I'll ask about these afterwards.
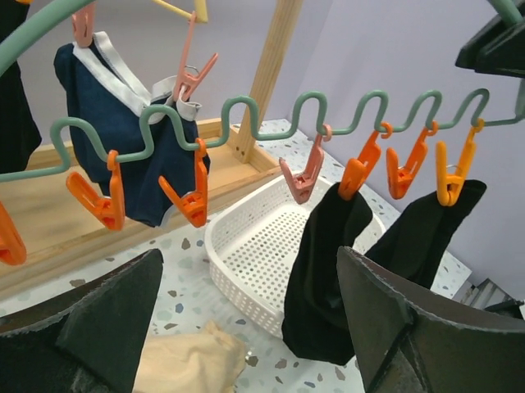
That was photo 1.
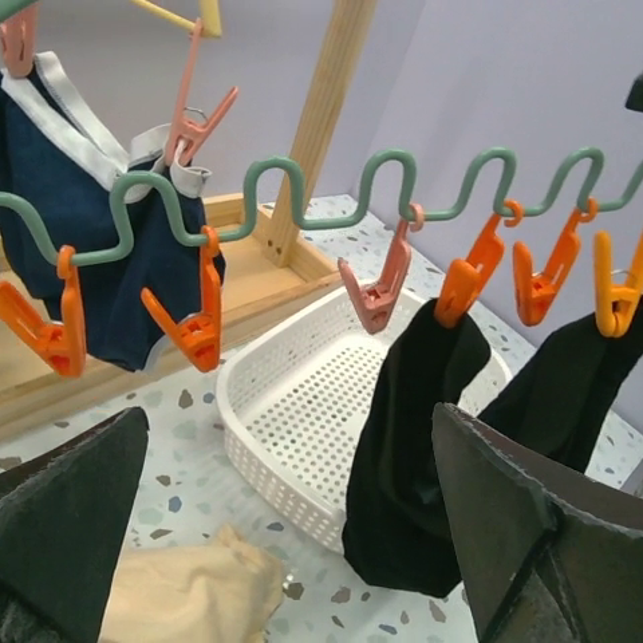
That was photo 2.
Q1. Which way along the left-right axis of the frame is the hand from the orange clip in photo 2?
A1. right

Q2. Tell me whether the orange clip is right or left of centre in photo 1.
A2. left

